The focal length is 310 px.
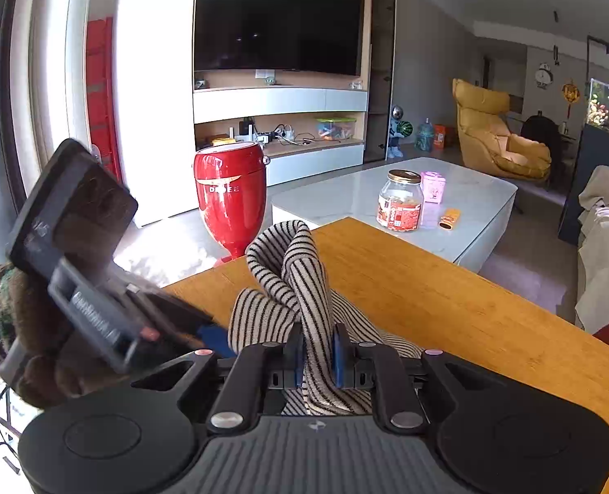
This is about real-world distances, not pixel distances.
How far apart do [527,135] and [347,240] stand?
3505 mm

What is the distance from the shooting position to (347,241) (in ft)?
1.56

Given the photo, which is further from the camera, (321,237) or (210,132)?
(210,132)

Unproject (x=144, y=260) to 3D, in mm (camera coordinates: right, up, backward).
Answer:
(-804, -63, -1393)

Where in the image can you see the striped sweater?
[293,267]

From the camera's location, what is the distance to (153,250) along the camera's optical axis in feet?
4.83

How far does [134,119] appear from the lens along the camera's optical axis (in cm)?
147.5

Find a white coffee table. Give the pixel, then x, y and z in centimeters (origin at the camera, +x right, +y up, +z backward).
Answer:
[469,186], at (71.2, 27.2, -117.2)

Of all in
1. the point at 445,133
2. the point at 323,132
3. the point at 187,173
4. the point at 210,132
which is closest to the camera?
the point at 187,173

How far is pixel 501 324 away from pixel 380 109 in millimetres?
3023

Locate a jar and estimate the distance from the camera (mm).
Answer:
[400,206], 730 mm

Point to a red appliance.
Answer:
(230,194)

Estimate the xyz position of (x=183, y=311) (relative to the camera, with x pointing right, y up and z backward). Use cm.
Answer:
(-8.8, -4.6, -20.5)

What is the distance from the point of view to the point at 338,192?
3.329ft

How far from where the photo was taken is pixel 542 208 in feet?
7.21

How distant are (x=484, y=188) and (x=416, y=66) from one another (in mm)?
2822

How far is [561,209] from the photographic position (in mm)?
2205

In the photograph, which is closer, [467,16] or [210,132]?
[210,132]

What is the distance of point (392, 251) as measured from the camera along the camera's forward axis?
1.473ft

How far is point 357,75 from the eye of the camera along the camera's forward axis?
250.9 centimetres

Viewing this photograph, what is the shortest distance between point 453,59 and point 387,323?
16.272ft
